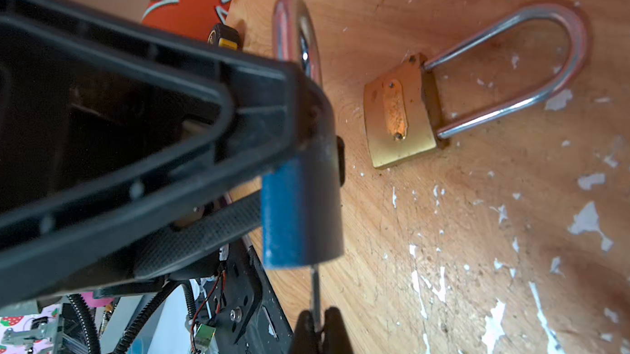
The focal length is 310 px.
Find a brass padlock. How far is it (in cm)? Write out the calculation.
Position in the image: (408, 131)
Endpoints: (457, 44), (490, 120)
Size in pixels = sqrt((490 - 457)^2 + (120 - 44)^2) = 83 px
Real size: about 4.4 cm
Depth = focal length * real size / size in pixels = 310 * 4.4 / 83 = 16.4 cm
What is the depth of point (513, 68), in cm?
15.3
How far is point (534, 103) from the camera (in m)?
0.14
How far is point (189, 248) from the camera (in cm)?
10.0
